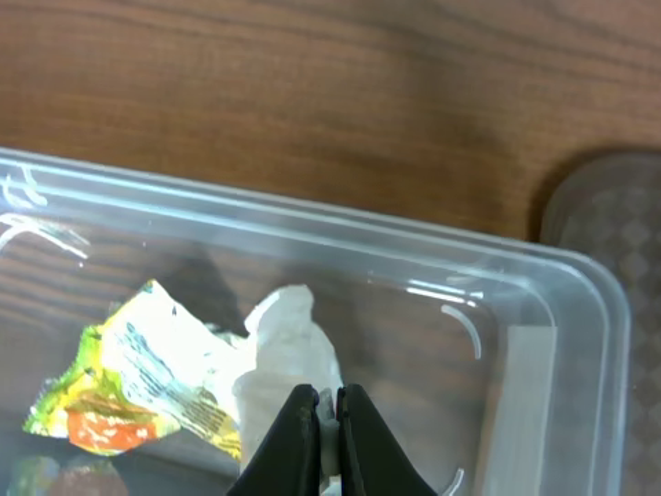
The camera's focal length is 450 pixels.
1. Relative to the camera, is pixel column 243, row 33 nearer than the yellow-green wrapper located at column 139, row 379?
no
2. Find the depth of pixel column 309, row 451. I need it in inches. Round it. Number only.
3
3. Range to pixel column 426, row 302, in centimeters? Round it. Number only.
23
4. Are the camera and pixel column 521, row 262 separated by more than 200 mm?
no
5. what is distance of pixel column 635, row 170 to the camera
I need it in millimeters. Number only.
237
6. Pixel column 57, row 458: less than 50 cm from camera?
yes
